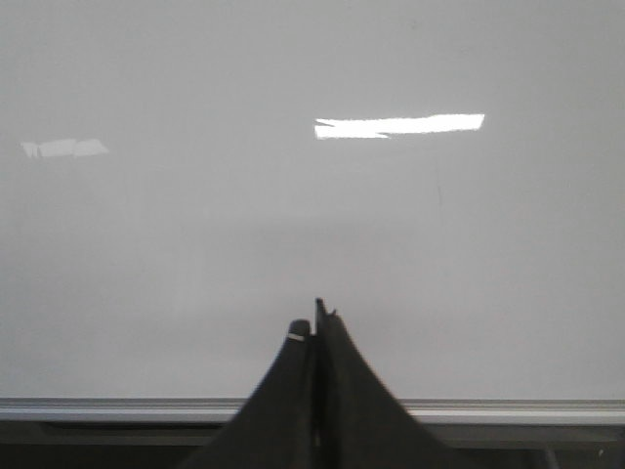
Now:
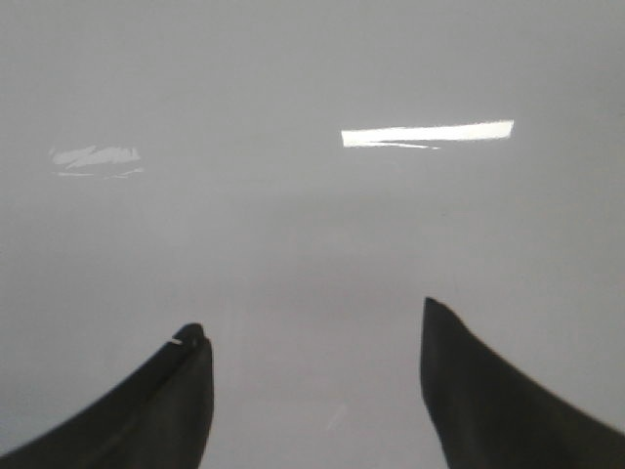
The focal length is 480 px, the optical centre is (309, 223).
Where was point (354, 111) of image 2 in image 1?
out of view
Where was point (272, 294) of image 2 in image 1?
[214, 135]
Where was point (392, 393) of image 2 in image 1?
[353, 250]
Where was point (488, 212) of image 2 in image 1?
[464, 23]
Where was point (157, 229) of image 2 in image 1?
[75, 59]
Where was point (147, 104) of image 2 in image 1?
out of view
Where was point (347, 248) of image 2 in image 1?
[301, 74]
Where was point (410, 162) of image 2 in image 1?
out of view
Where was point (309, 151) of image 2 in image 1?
out of view
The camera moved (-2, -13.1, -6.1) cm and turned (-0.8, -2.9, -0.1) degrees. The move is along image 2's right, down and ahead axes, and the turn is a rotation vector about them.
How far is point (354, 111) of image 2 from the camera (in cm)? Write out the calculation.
Same point in image 1: out of view, so can't triangulate
Estimated depth ≈ 38.7 cm
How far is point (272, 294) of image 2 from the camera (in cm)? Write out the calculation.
Same point in image 1: (214, 135)
Lens distortion: small
Corrected for the turn = (214, 135) rotated by (0.8, 2.9, 0.1) degrees = (239, 129)
Shift in y = 129 - 294 = -165 px
Pixels from centre = 129 - 223 = -94 px
Depth = (focal length × move down - pixels from centre × move ahead) / shift = (480 × (-13.1) - (-94) × (-6.1)) / (-165) = (-6288 - 573.4) / (-165) = -6861.4 / (-165) = 41.6 cm
